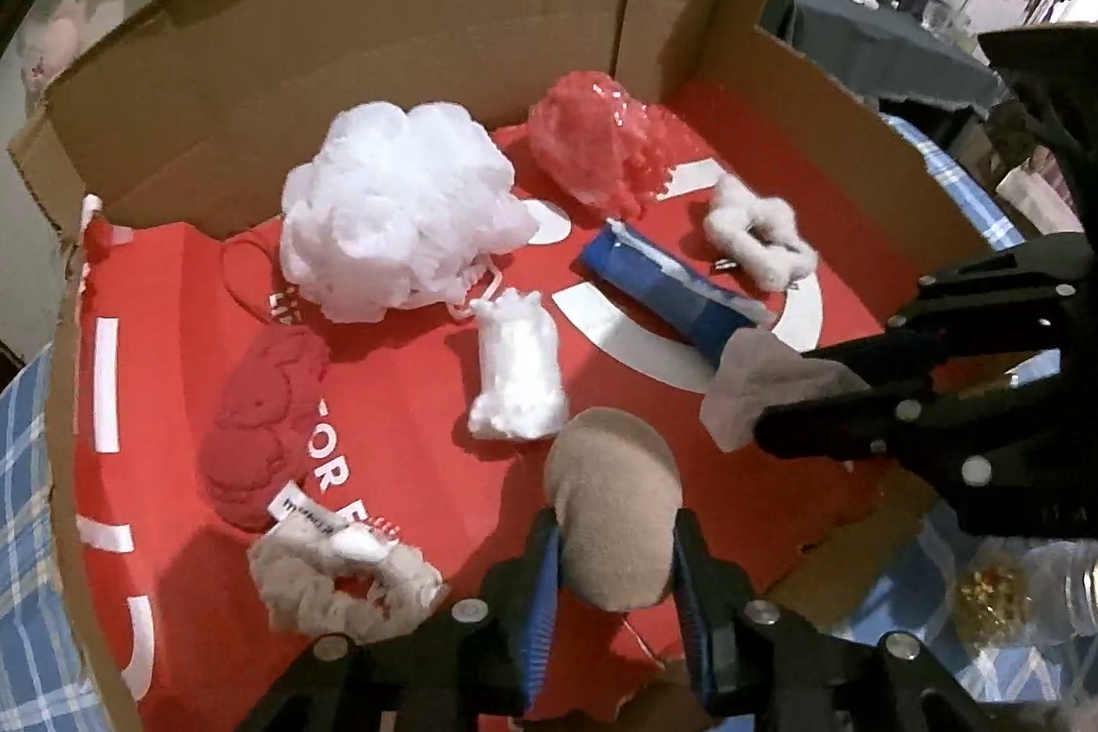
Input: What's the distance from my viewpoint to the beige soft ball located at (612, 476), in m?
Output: 0.11 m.
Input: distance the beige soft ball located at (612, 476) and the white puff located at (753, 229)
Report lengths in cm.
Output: 16 cm.
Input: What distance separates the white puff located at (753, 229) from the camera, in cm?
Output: 22 cm.
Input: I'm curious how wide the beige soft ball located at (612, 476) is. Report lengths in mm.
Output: 31 mm.
